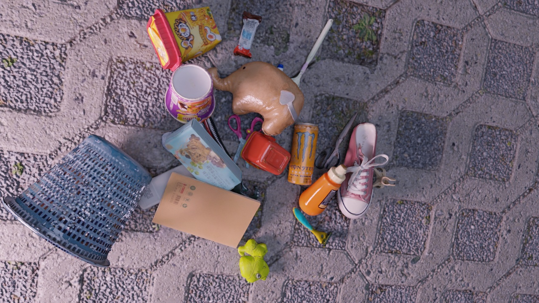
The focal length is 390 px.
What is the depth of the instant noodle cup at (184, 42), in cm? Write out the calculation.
Opposite edges: (153, 45), (214, 20)
Real size ~ 14.1 cm
Apparent size = sqrt((214 - 153)**2 + (45 - 20)**2) = 66 px
Distance = focal length * real size / apparent size = 390 * 14.1 / 66 = 83.3 cm
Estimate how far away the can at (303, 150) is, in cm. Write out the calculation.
Opposite edges: (307, 123), (298, 184)
Real size ~ 14.8 cm
Apparent size = sqrt((307 - 298)**2 + (184 - 123)**2) = 62 px
Distance = focal length * real size / apparent size = 390 * 14.8 / 62 = 93.1 cm
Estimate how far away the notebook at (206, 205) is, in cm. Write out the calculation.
Opposite edges: (162, 196), (248, 226)
Real size ~ 20.6 cm
Apparent size = sqrt((248 - 162)**2 + (226 - 196)**2) = 91 px
Distance = focal length * real size / apparent size = 390 * 20.6 / 91 = 88.3 cm
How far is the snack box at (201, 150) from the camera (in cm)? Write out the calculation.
Opposite edges: (177, 129), (230, 190)
Real size ~ 17.6 cm
Apparent size = sqrt((230 - 177)**2 + (190 - 129)**2) = 81 px
Distance = focal length * real size / apparent size = 390 * 17.6 / 81 = 84.7 cm
